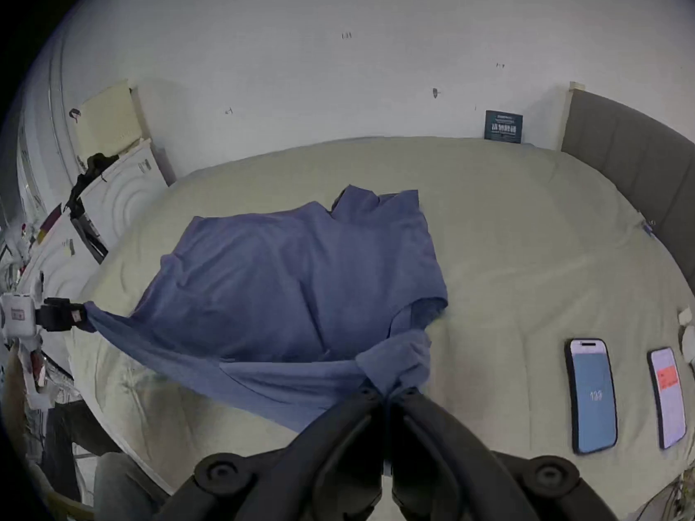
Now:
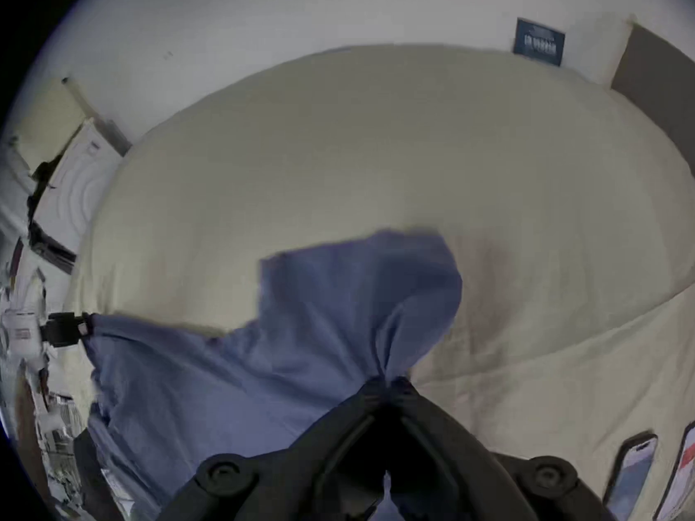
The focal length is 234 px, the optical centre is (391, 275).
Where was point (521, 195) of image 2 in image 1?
[459, 219]
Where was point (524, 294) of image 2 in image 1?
[458, 262]
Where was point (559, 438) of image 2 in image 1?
[500, 346]
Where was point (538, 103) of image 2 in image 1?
[486, 170]
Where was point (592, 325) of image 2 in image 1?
[511, 278]
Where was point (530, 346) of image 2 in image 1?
[463, 286]
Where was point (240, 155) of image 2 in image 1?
[291, 199]
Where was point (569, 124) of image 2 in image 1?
[507, 180]
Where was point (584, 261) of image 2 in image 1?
[502, 247]
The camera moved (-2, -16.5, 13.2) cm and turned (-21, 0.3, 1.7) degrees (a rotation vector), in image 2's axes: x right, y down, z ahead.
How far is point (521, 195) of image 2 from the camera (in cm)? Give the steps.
Same point in image 1: (459, 219)
Lens distortion: too large to triangulate
Depth by eye ~ 21.9 cm
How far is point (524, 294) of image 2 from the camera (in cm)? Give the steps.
Same point in image 1: (458, 262)
Lens distortion: too large to triangulate
Depth by eye ~ 18.7 cm
